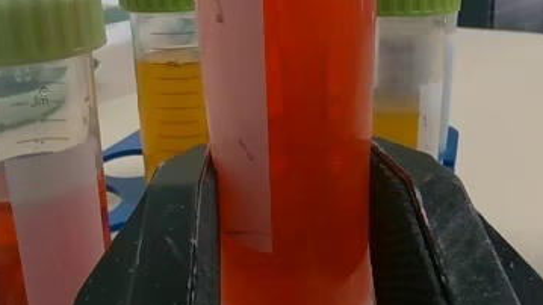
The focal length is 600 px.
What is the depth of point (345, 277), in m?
0.09
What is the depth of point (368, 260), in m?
0.10
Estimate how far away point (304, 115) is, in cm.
8.2
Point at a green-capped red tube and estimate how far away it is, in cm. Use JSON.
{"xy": [288, 79], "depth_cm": 8.0}
